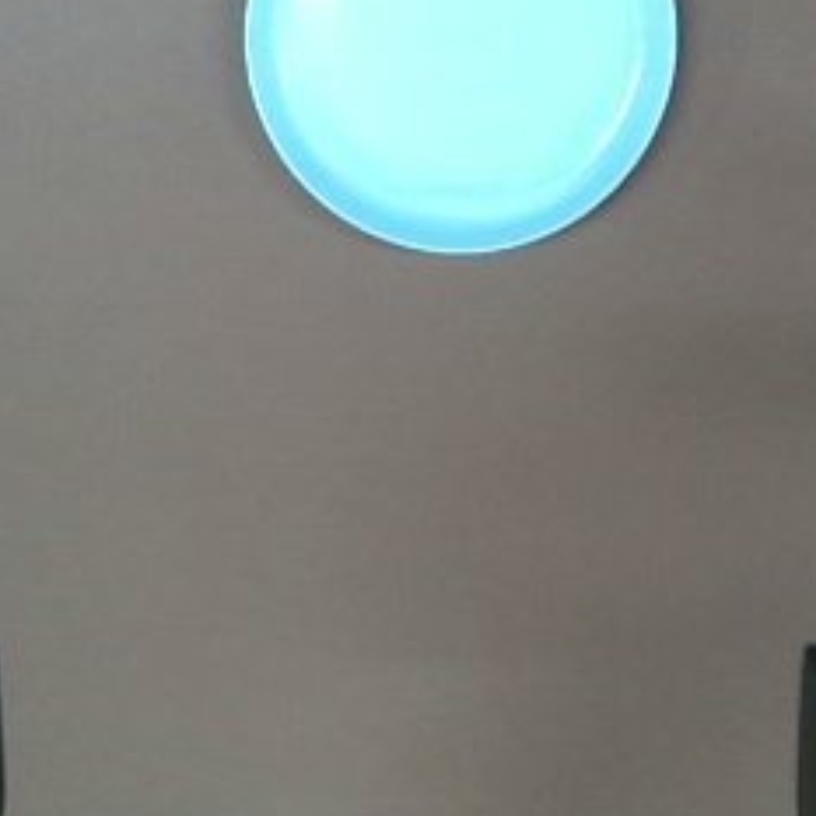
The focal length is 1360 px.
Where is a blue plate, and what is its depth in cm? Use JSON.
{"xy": [460, 1], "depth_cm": 58.9}
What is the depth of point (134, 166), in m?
0.609
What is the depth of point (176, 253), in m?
0.614
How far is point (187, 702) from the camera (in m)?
0.645
